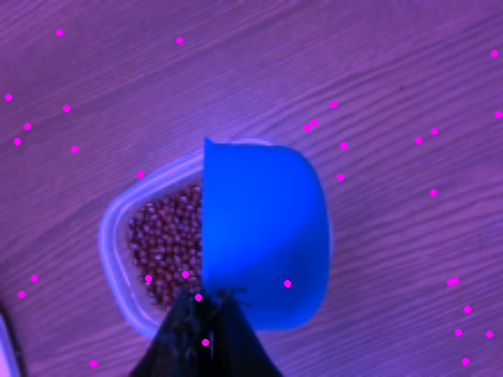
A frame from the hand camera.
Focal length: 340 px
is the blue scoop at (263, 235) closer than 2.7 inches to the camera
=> No
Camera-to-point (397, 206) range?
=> Roughly 11.7 inches
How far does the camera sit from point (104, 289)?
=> Roughly 12.0 inches
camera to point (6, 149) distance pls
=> Roughly 12.8 inches
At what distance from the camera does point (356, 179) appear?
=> Roughly 11.8 inches
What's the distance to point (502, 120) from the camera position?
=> Roughly 11.8 inches
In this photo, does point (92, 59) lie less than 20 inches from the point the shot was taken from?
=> Yes
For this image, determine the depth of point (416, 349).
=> Roughly 11.3 inches
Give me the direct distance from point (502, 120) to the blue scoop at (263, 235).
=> Roughly 11.2 inches
